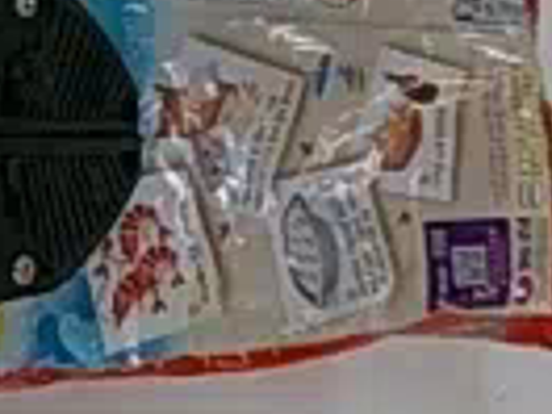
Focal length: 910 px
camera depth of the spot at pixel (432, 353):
0.35 meters.
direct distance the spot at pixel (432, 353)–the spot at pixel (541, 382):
0.07 meters.
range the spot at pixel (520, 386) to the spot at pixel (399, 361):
0.07 meters.
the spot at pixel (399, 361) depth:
0.34 meters.
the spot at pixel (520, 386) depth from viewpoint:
0.38 meters.
